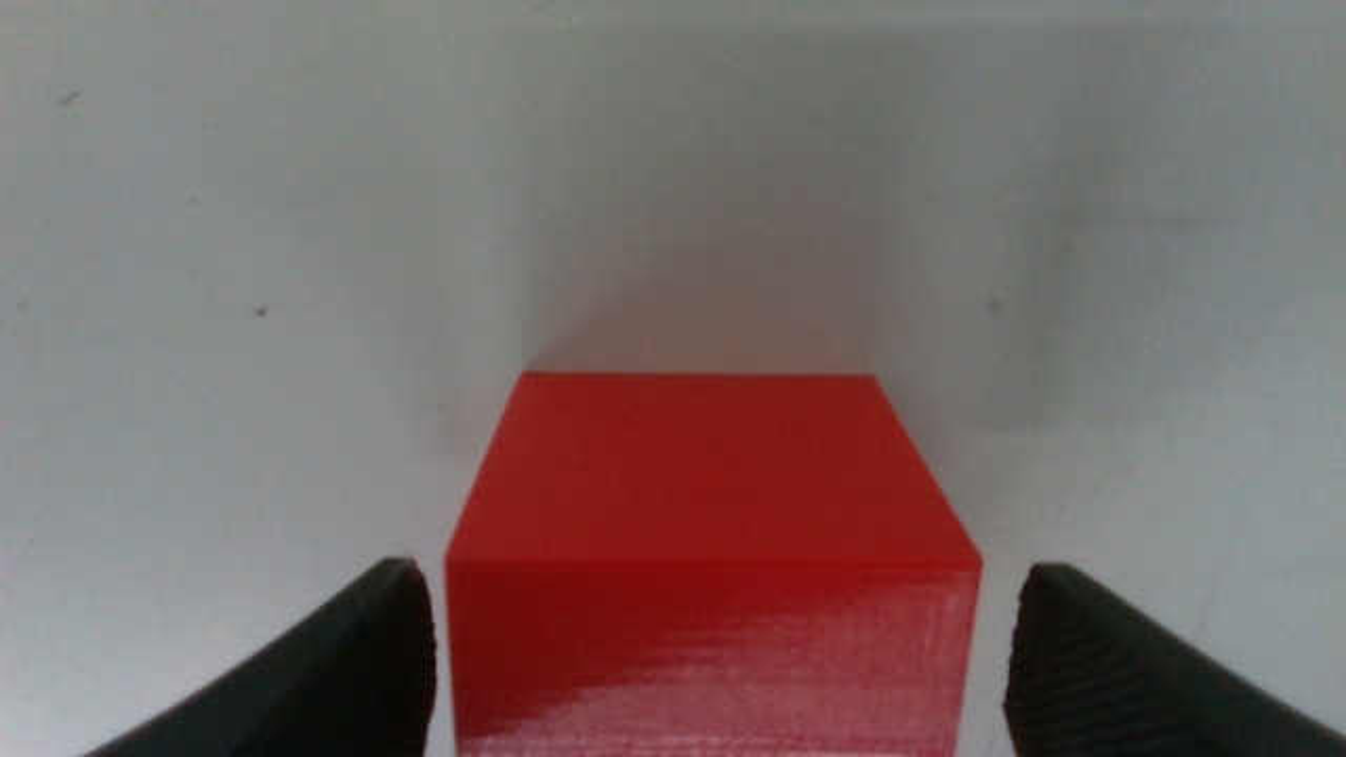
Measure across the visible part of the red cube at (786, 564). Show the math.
Physical span ≈ 5.4 cm
Endpoints: (446, 564), (981, 564)
Span in the image = 981 - 446 = 535 px
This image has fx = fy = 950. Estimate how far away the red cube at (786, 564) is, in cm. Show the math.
Distance from the camera = focal length · physical span / span in the image = 950 · 5.4 / 535 = 9.6 cm
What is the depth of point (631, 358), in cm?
14.3
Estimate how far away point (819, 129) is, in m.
0.13
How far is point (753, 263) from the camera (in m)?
0.14
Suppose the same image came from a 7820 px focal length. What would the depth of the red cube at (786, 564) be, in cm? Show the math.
Distance from the camera = focal length · physical span / span in the image = 7820 · 5.4 / 535 = 78.9 cm
